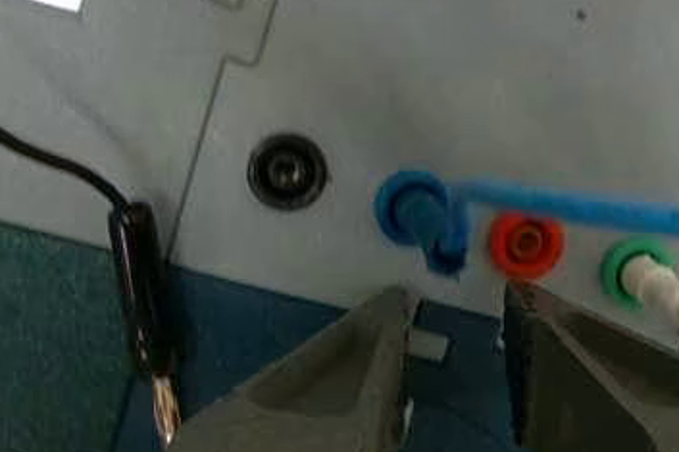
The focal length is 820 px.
the black socket located at (x=285, y=160) camera range ... 14 cm
